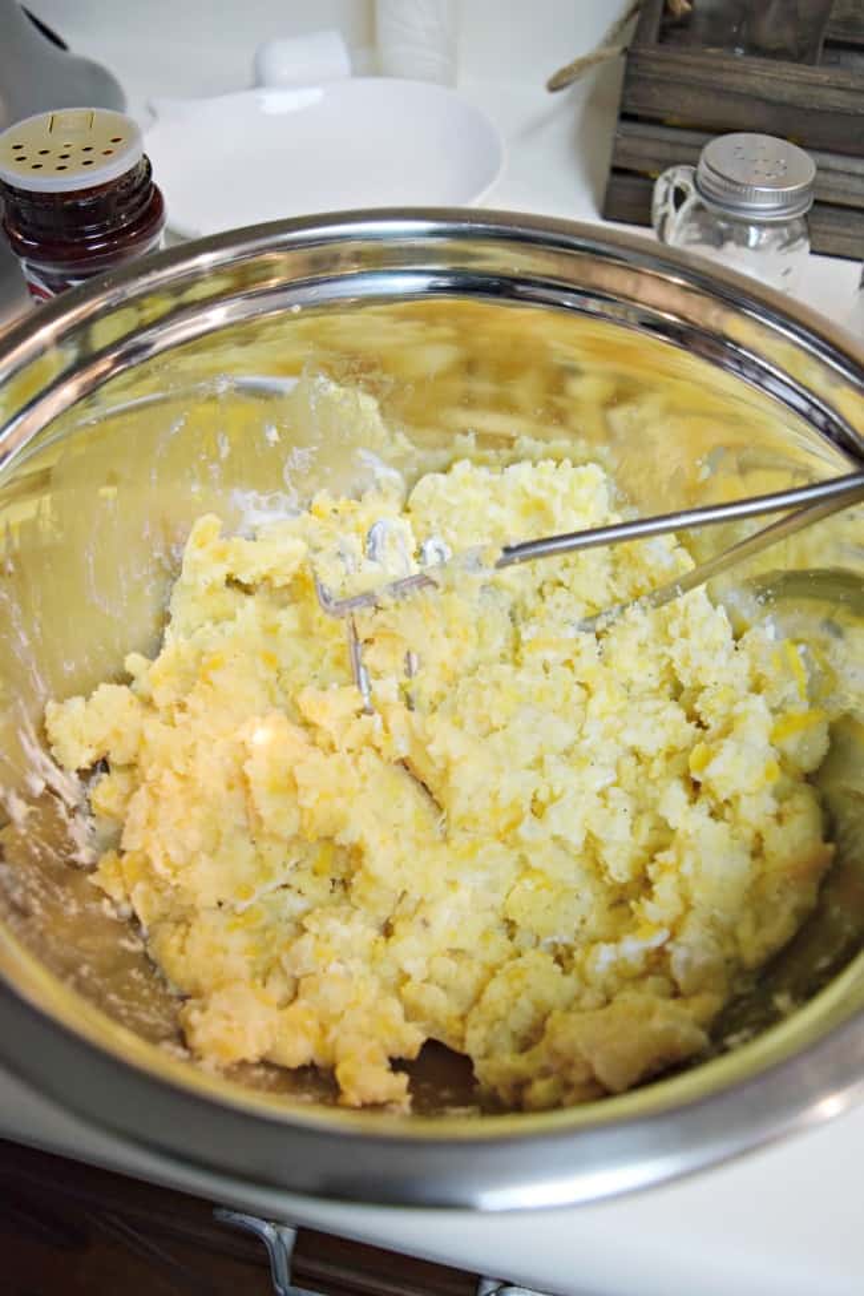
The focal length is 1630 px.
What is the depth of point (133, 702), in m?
0.612
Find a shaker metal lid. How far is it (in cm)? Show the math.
Pixel: (756, 177)
Opposite edges: (698, 165), (812, 188)
Apparent size = √((812 - 698)² + (188 - 165)²) = 116 px
Physical size ≈ 4.8 cm
Distance from the camera = focal length · physical size / apparent size = 1630 · 4.8 / 116 = 67.4 cm
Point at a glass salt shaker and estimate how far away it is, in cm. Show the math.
Pixel: (741, 206)
Opposite edges: (654, 186), (806, 222)
Apparent size = √((806 - 654)² + (222 - 186)²) = 156 px
Physical size ≈ 6.6 cm
Distance from the camera = focal length · physical size / apparent size = 1630 · 6.6 / 156 = 69.0 cm
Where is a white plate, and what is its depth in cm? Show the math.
Pixel: (319, 152)
Opposite edges: (154, 162), (500, 138)
Apparent size = √((500 - 154)² + (162 - 138)²) = 347 px
Physical size ≈ 17.1 cm
Distance from the camera = focal length · physical size / apparent size = 1630 · 17.1 / 347 = 80.3 cm
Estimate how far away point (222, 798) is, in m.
0.593
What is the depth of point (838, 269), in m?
0.759
